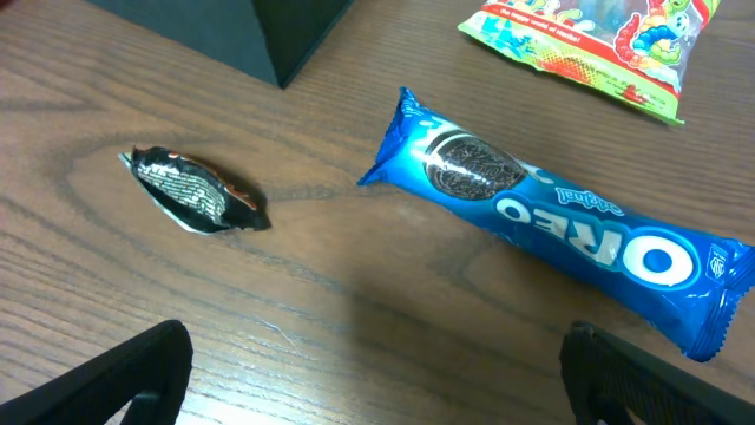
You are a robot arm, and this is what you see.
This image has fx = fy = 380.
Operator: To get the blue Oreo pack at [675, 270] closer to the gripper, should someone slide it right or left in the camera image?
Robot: left
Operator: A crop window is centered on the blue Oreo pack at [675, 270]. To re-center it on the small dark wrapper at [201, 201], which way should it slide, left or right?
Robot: left
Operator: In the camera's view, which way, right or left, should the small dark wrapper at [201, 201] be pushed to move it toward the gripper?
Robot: right
